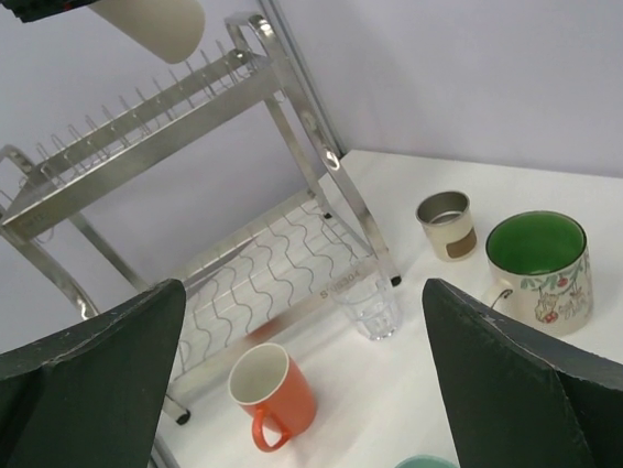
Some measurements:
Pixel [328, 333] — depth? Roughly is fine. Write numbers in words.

six hundred fifty millimetres

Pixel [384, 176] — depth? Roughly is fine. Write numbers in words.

nine hundred eleven millimetres

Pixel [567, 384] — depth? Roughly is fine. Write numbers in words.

sixty-seven millimetres

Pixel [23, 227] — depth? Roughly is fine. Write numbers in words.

four hundred sixty-one millimetres

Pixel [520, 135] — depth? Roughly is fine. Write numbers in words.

seven hundred nine millimetres

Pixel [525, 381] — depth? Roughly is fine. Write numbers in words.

eighty millimetres

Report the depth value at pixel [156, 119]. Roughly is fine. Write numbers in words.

seven hundred seventy-six millimetres

